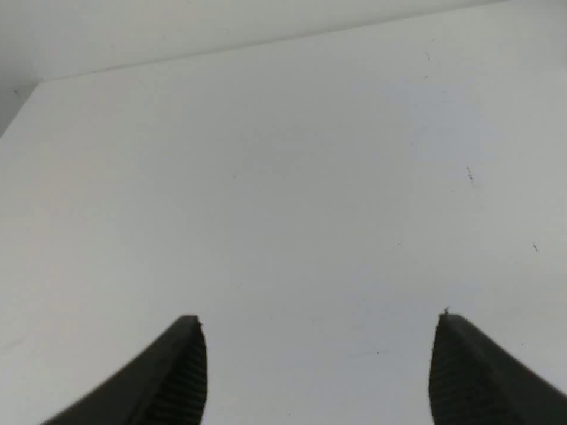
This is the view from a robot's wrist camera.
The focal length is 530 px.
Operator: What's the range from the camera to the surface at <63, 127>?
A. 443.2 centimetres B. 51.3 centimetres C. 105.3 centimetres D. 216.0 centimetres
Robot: B
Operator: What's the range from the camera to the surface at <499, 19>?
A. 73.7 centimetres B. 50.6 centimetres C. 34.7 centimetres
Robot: B
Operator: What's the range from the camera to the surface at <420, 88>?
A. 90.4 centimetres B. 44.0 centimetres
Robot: B
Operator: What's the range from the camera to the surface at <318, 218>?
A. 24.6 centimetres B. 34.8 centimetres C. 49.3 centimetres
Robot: B
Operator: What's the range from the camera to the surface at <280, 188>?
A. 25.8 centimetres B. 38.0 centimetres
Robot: B
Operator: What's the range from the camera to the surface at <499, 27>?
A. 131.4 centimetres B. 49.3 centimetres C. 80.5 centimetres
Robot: B
